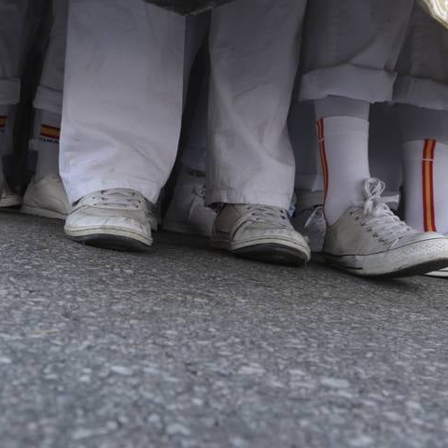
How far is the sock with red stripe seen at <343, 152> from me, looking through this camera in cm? About 132 centimeters.
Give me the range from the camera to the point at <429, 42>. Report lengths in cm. About 134 centimeters.
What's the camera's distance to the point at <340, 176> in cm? About 132 centimeters.
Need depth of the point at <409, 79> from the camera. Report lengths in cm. About 136 centimeters.
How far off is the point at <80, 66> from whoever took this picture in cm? About 125 centimeters.
